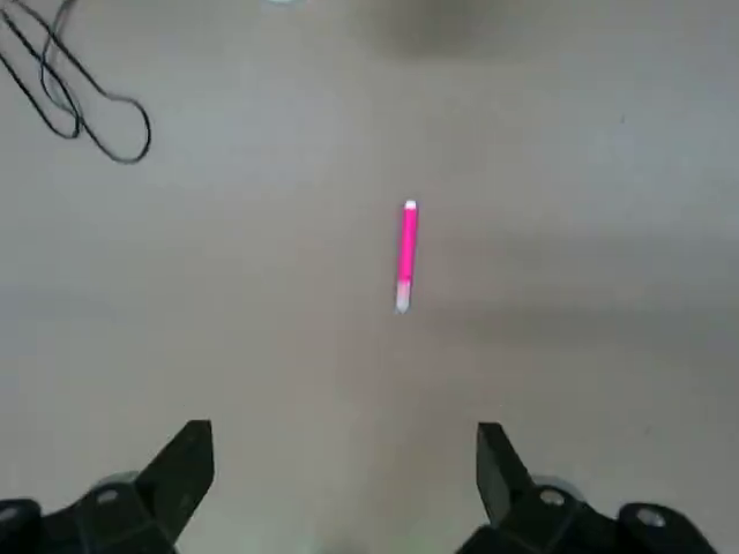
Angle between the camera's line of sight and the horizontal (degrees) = 78
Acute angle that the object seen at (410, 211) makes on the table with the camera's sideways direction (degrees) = 86
